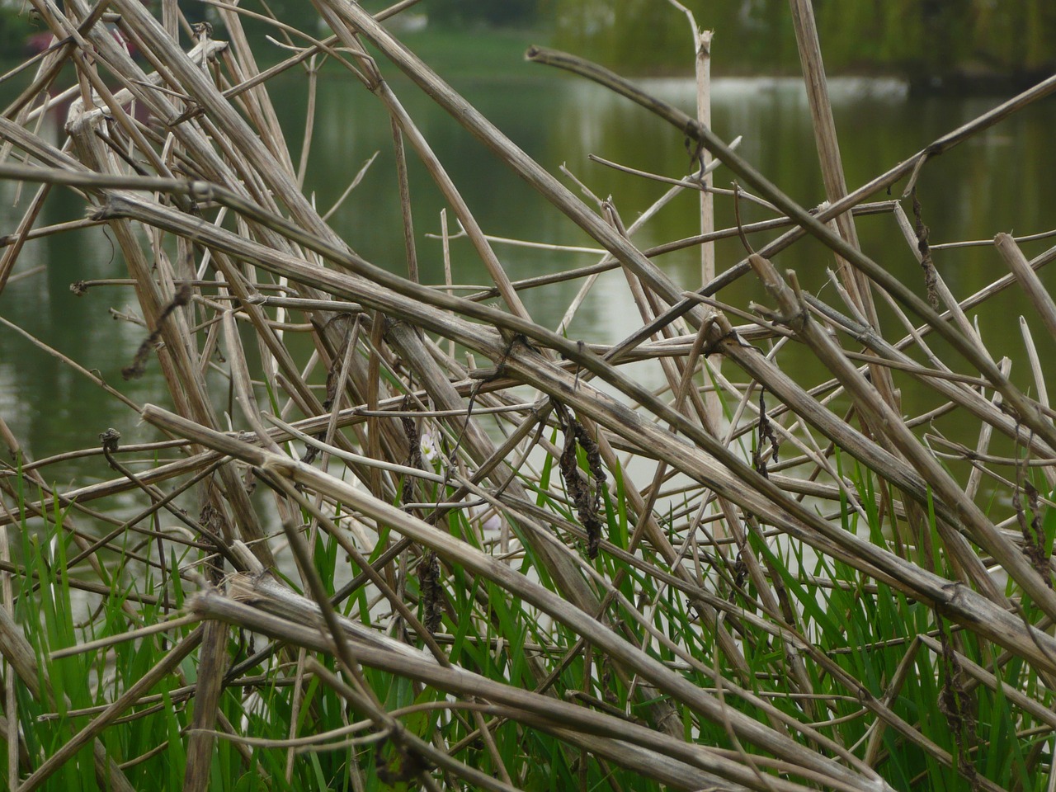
(1) Judging by the image, how wide do you think the brown dried plant debris at [580, 479] is?
Solution: 3.0 cm
(2) Guess the length of the brown dried plant debris at [580, 479].
Solution: 11.0 cm
(3) Depth of the brown dried plant debris at [580, 479] from the viewer?
Solution: 109.2 cm
